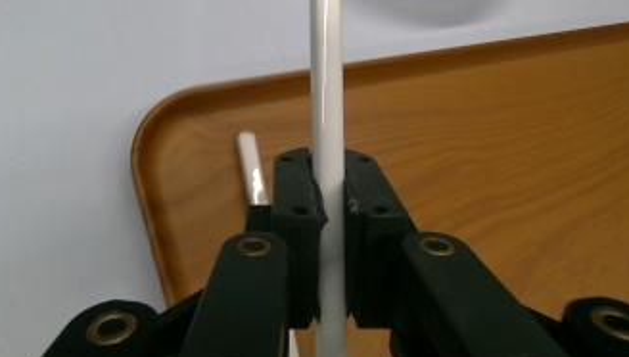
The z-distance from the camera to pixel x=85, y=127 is 155 mm.
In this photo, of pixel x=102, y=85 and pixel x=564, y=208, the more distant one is pixel x=564, y=208.
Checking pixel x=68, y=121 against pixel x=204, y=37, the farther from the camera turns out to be pixel x=204, y=37.
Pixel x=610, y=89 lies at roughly 275 mm from the camera.
